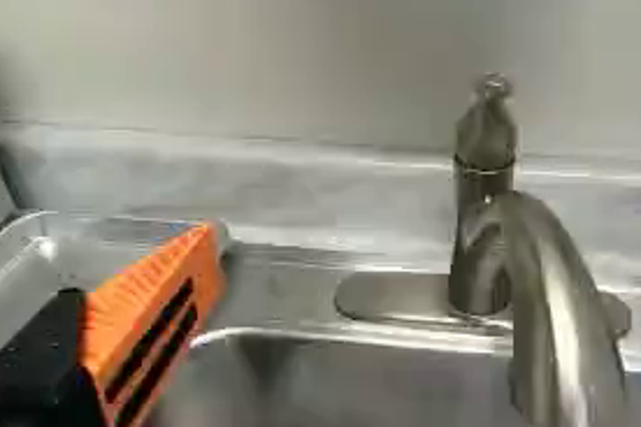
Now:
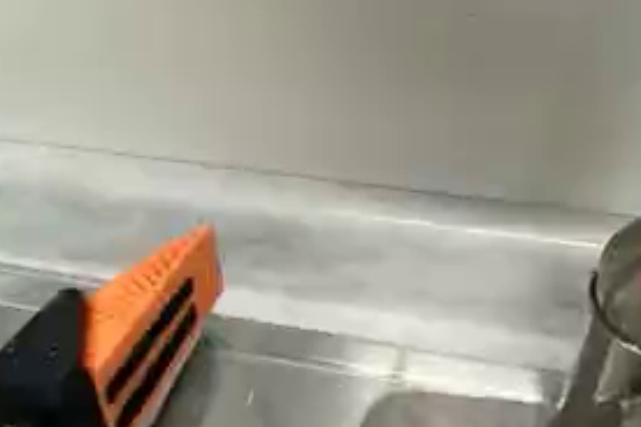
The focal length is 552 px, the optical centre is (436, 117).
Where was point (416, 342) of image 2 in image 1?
[371, 248]
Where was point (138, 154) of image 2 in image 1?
[189, 131]
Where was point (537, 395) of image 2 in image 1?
[450, 268]
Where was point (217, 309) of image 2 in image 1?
[236, 240]
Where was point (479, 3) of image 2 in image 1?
[399, 19]
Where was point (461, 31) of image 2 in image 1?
[391, 35]
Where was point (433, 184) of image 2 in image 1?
[380, 138]
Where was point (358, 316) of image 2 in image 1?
[331, 234]
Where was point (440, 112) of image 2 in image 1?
[382, 87]
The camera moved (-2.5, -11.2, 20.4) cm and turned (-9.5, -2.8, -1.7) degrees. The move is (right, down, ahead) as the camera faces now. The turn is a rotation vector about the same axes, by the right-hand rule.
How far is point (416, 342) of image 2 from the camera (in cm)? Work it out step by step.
In image 1: (371, 248)
Lens distortion: small
Without the rotation = (371, 248) rotated by (9.5, 2.8, 1.7) degrees = (397, 152)
Disparity in y = 152 - 342 = -190 px
Pixels from centre = 152 - 117 = 35 px
Depth = (focal length * move down - pixels from centre * move ahead) / disparity = (552 * (-11.2) - 35 * 20.4) / (-190) = (-6182.4 - 714) / (-190) = -6896.4 / (-190) = 36.3 cm
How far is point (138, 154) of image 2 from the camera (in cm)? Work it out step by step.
In image 1: (189, 131)
Lens distortion: small
Without the rotation = (189, 131) rotated by (9.5, 2.8, 1.7) degrees = (219, 33)
Disparity in y = 33 - 154 = -121 px
Pixels from centre = 33 - 117 = -84 px
Depth = (focal length * move down - pixels from centre * move ahead) / disparity = (552 * (-11.2) - (-84) * 20.4) / (-121) = (-6182.4 - (-1713.6)) / (-121) = -4468.8 / (-121) = 36.9 cm
